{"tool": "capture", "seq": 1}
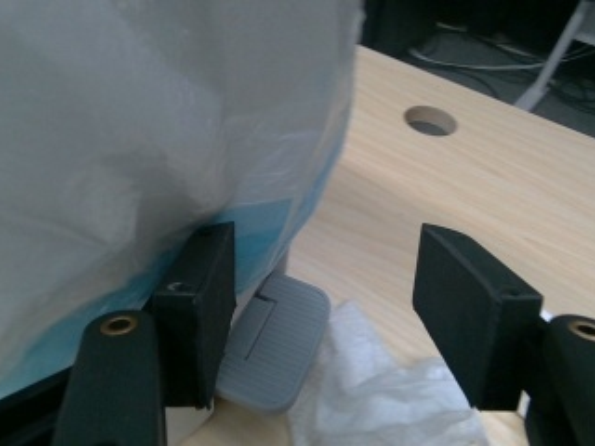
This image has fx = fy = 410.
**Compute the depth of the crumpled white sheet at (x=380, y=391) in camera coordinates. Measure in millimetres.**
180

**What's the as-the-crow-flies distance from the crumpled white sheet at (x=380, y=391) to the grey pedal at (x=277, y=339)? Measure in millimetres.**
51

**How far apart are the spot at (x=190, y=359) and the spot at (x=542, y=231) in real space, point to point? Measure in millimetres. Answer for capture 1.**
300

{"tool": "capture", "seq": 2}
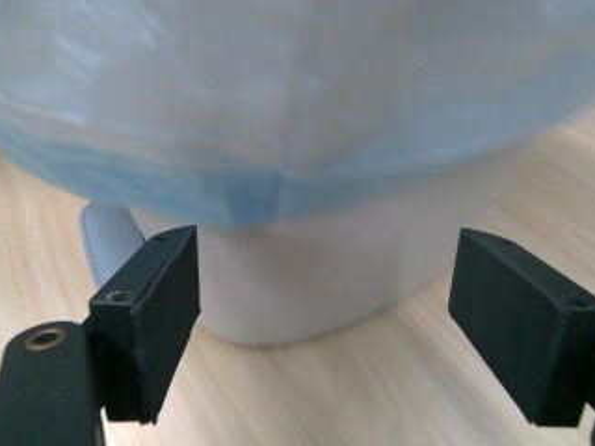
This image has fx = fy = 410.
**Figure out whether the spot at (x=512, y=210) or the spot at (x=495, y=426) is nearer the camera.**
spot at (x=495, y=426)

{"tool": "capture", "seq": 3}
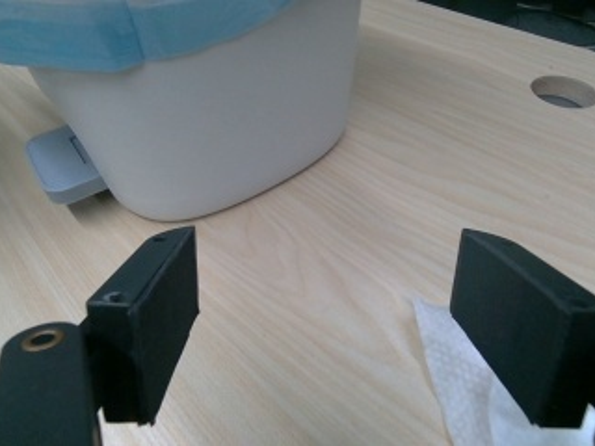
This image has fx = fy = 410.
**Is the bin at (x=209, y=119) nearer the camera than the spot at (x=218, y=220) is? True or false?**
True.

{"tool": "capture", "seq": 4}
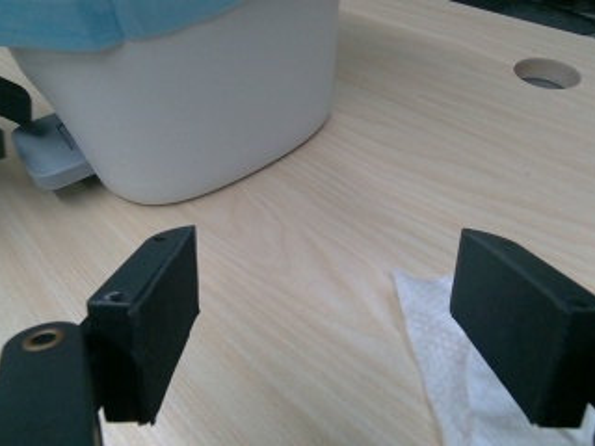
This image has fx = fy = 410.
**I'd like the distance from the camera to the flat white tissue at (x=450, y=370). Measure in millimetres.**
177

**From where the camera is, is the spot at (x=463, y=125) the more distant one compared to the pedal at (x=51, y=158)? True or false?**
True.

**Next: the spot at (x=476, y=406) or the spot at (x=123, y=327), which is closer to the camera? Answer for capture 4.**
spot at (x=123, y=327)

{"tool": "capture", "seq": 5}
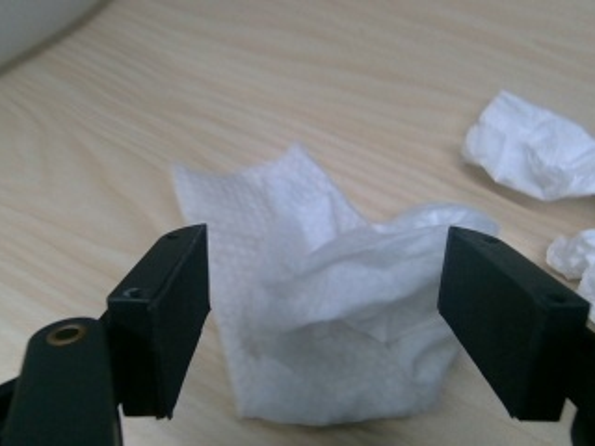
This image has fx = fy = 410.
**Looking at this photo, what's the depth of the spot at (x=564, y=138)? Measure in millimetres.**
161

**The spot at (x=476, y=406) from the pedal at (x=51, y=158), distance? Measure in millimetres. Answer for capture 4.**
259

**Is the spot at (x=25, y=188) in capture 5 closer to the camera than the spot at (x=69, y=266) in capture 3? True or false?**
True.

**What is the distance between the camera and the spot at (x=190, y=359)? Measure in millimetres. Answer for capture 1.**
70

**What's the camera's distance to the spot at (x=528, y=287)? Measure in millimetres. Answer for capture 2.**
77

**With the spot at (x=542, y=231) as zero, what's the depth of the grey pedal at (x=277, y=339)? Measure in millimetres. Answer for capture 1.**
-105

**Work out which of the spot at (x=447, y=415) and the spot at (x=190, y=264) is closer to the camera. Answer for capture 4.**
spot at (x=190, y=264)

